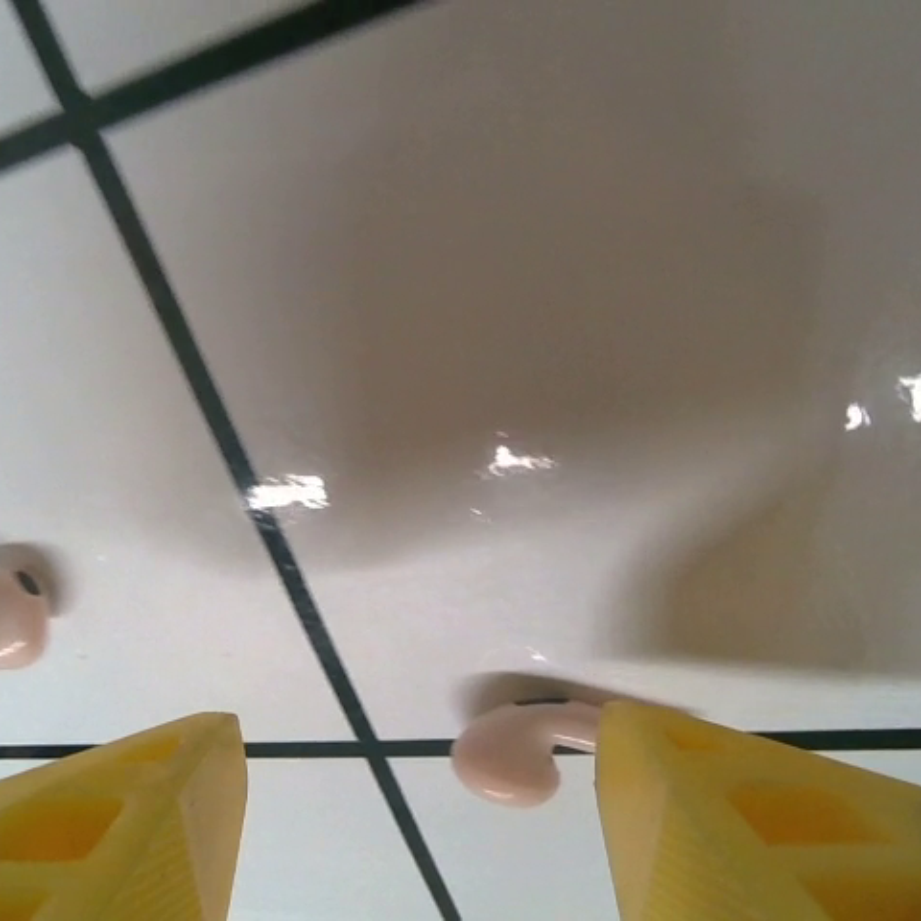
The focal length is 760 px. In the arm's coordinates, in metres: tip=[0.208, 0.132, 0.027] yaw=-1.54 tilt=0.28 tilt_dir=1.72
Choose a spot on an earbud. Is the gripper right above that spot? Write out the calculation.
Earbud: pixel (505, 749)
Where the gripper would land: (452, 645)
Gap right in the picture: about 0.010 m
Gap up in the picture: about -0.012 m
Picture right, in the arm's axes = (cos(yaw), sin(yaw)) = (cos(-1.54), sin(-1.54)) = (0.031, -1.000)
Picture up, in the arm's axes = (-sin(yaw), cos(yaw)) = (1.000, 0.031)
Move = gap right * picture right + gap up * picture up = 0.010 * (0.031, -1.000) + (-0.012) * (1.000, 0.031) = (-0.012, -0.010) m
Goal = tip + move = (0.208, 0.132) + (-0.012, -0.010) = (0.196, 0.122) m
Length of the move = sqrt((-0.012)^2 + (-0.010)^2) = 0.016 m
Lined up (within 0.02 m)? 0.016 < 0.02, so yes
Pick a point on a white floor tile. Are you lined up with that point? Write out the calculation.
White floor tile: pixel (10, 388)
Where the gripper would land: (452, 645)
Gap right in the picture: about -0.063 m
Gap up in the picture: about 0.036 m
Picture right, in the arm's axes = (cos(yaw), sin(yaw)) = (cos(-1.54), sin(-1.54)) = (0.031, -1.000)
Picture up, in the arm's axes = (-sin(yaw), cos(yaw)) = (1.000, 0.031)
Move = gap right * picture right + gap up * picture up = -0.063 * (0.031, -1.000) + 0.036 * (1.000, 0.031) = (0.034, 0.064) m
Goal = tip + move = (0.208, 0.132) + (0.034, 0.064) = (0.242, 0.196) m
Length of the move = sqrt(0.034^2 + 0.064^2) = 0.072 m
Lined up (within 0.02 m)? 0.072 >= 0.02, so no
